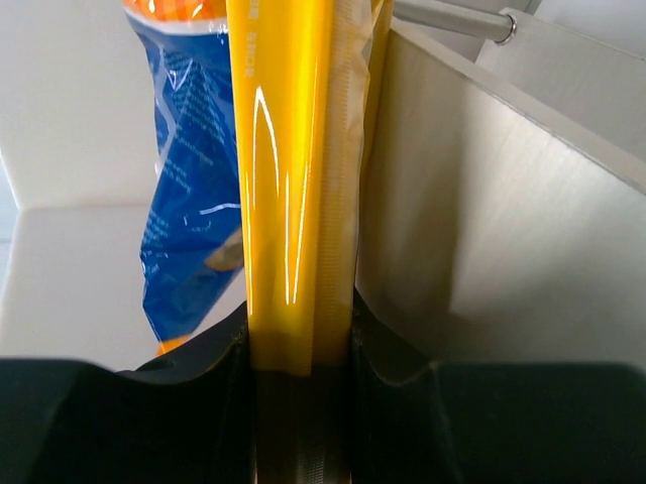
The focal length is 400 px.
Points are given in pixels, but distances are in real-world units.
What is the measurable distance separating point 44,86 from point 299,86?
0.38 m

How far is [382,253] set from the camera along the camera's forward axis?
0.502ft

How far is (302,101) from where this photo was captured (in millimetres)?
88

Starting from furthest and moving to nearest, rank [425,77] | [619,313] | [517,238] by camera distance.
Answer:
[425,77] → [517,238] → [619,313]

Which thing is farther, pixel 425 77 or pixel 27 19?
pixel 27 19

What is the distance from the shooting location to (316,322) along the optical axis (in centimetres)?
9.6

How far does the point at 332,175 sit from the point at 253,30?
1.42 inches

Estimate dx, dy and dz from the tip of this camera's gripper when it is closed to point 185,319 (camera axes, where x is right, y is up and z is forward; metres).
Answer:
(-0.074, -0.026, 0.081)

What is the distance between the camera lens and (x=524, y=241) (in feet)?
0.31

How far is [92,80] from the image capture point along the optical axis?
0.36 metres

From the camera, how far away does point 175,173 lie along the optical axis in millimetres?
217

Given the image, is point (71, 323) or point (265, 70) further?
point (71, 323)

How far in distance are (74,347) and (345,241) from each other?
1.073 ft

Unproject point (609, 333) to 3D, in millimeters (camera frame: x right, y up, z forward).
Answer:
(58, -18, 79)

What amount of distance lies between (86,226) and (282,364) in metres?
0.41

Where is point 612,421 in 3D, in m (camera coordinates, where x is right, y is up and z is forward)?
(0.023, -0.014, 0.031)

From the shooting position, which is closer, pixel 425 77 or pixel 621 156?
pixel 621 156

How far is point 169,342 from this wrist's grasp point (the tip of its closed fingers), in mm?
114

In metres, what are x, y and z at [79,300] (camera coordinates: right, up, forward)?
(-0.224, -0.051, 0.361)

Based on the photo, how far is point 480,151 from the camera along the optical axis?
105 millimetres

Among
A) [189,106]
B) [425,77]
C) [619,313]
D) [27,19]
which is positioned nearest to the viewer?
[619,313]

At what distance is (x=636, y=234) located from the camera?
72 mm

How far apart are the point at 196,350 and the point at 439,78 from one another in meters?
0.10

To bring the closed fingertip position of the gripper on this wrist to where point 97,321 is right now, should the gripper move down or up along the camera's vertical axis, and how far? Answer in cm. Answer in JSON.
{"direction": "down", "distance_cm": 5.1}

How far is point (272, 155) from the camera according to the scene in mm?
91

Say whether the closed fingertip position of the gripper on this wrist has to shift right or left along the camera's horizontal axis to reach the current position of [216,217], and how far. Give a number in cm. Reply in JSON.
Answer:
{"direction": "left", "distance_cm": 5.2}

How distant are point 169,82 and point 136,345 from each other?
0.736 feet
